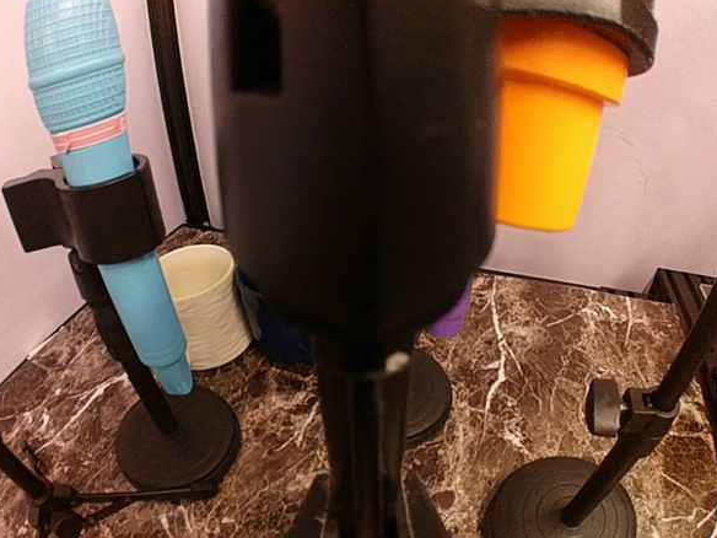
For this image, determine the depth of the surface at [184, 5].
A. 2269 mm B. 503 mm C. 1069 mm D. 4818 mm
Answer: B
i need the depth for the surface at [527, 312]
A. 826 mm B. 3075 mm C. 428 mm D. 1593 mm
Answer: C
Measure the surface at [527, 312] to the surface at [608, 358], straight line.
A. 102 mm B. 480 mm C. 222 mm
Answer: A
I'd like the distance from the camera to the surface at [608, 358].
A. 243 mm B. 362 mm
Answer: B
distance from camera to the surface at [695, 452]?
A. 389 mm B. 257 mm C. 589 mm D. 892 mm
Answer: B
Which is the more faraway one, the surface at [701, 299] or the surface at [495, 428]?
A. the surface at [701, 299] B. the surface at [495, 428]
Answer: A
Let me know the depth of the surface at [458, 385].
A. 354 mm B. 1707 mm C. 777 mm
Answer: A
